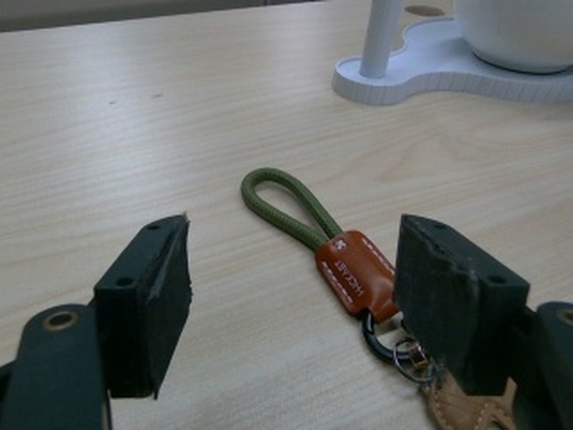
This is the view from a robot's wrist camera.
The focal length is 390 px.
Grasp planning: width of the orange leather tag at (353, 266)?
A) 7 inches B) 4 inches C) 2 inches D) 1 inch
D

Which sits in front relative to the camera, the white bowl at (536, 36) or the orange leather tag at (353, 266)?
A) the white bowl B) the orange leather tag
B

How distant is the white bowl at (536, 36) from the orange leather tag at (353, 266)?
A) 4 inches B) 6 inches C) 16 inches D) 10 inches
D

